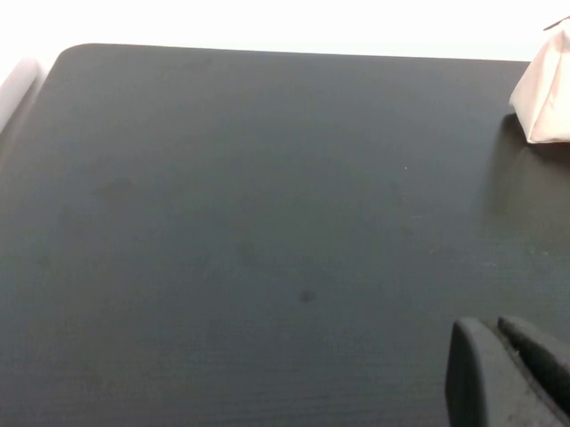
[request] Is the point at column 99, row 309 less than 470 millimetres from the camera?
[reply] yes
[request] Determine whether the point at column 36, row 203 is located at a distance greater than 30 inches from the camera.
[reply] no
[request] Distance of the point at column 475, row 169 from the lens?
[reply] about 42.5 centimetres
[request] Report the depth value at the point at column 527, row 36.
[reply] about 61.4 centimetres
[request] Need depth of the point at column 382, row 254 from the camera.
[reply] about 34.2 centimetres
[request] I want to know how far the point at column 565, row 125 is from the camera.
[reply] about 45.1 centimetres
